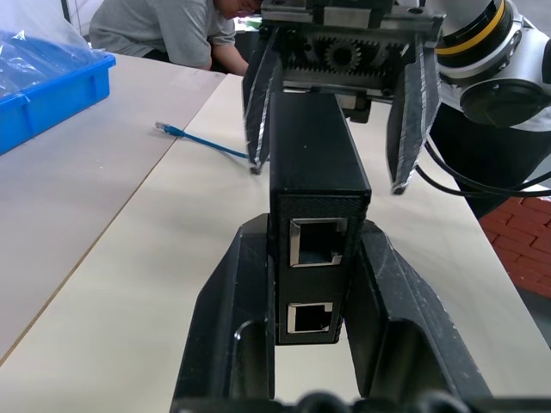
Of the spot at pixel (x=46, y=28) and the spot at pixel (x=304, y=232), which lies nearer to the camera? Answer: spot at pixel (x=304, y=232)
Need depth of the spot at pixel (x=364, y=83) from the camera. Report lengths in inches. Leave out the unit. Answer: 5.8
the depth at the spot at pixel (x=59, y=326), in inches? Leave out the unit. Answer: 9.0
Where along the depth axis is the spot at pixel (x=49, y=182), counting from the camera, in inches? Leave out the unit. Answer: 13.7
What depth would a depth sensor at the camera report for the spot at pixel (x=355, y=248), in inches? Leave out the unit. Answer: 2.9
